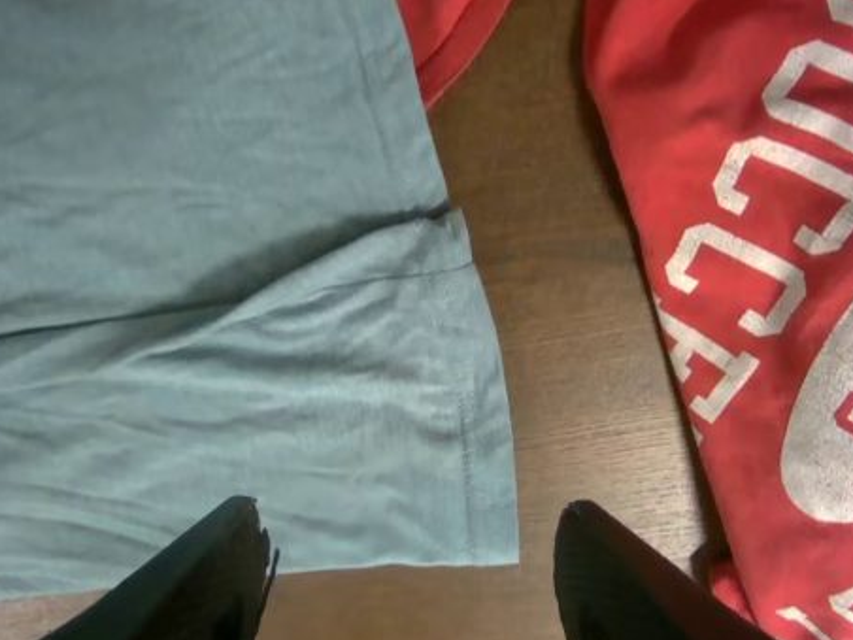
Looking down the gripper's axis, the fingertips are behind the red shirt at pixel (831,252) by 13 cm.
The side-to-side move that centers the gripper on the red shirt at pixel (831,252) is 15 cm right.
